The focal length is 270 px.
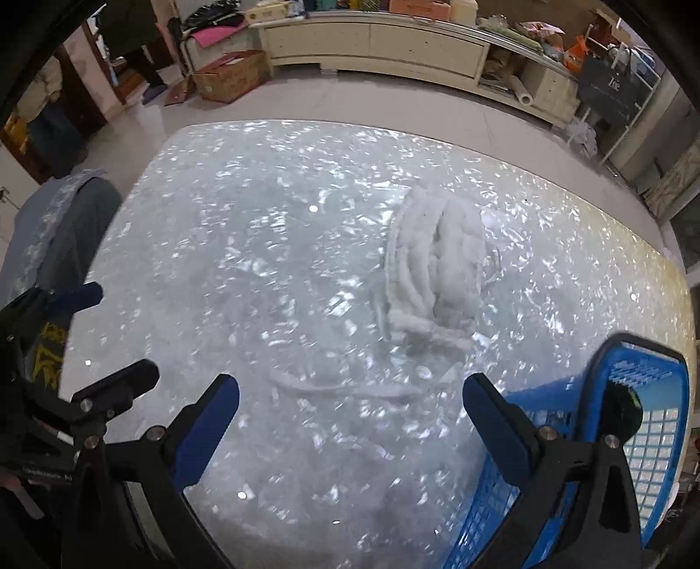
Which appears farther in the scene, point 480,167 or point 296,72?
point 296,72

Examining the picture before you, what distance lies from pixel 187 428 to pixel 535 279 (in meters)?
0.305

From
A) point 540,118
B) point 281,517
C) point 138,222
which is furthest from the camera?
point 540,118

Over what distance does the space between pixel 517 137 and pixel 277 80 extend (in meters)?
1.312

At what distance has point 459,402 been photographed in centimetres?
20.2

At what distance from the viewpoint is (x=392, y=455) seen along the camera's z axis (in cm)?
18.9

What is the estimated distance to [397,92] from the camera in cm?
102.9

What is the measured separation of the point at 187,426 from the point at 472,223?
284 mm

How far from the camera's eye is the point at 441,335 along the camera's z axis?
211 millimetres

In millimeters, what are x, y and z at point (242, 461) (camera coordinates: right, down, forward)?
(-96, 141, 187)

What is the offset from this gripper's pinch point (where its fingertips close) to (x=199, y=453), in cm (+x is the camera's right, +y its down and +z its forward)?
(-5.1, 1.4, -6.3)

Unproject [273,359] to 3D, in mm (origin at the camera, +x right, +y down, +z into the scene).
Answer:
(-67, 53, 217)

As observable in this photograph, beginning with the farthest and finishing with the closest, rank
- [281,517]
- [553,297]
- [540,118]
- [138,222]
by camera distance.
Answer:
[540,118] > [138,222] > [553,297] > [281,517]

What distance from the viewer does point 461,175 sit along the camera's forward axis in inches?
11.05

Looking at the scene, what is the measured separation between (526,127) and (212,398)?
1.620 meters

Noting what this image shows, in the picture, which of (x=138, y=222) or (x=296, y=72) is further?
(x=296, y=72)

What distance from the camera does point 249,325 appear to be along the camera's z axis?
0.743 ft

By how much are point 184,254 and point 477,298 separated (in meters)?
0.305

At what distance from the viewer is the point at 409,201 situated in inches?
9.79

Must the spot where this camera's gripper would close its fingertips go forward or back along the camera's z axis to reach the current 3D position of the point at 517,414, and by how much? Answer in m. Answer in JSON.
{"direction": "back", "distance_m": 0.058}

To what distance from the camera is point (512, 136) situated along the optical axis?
37.35 inches

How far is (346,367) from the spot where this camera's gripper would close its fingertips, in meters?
0.088

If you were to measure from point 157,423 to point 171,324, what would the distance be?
10.4 cm

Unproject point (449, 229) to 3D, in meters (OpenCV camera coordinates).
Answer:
(0.088, -0.062, 0.230)

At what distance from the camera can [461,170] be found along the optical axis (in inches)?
11.16

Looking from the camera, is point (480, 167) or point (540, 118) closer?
point (480, 167)

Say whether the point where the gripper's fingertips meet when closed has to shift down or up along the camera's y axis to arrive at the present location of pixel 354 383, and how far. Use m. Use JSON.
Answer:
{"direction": "down", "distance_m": 0.033}
